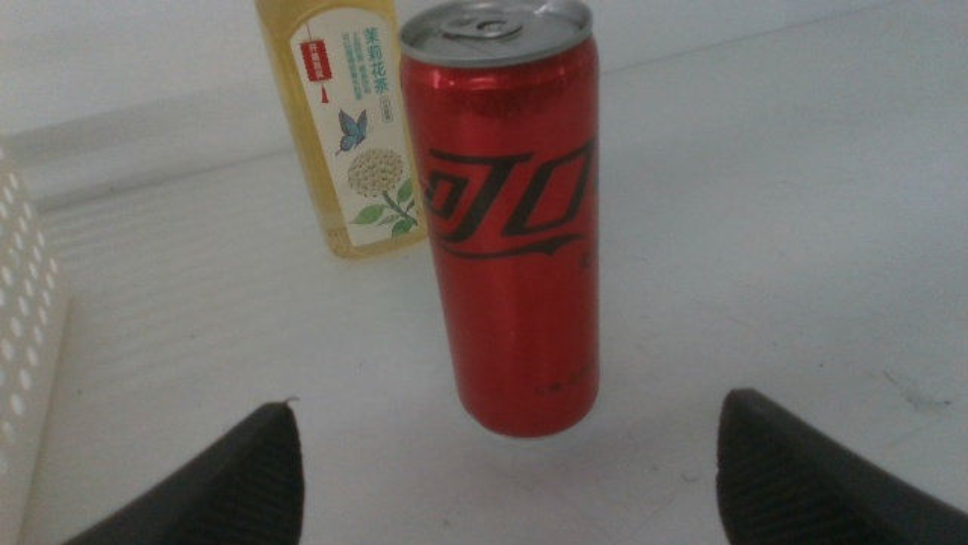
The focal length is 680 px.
Is the can seen at x=515, y=214 inside 19 cm of the manipulator's finger tips? Format: JSON Answer: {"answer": true}
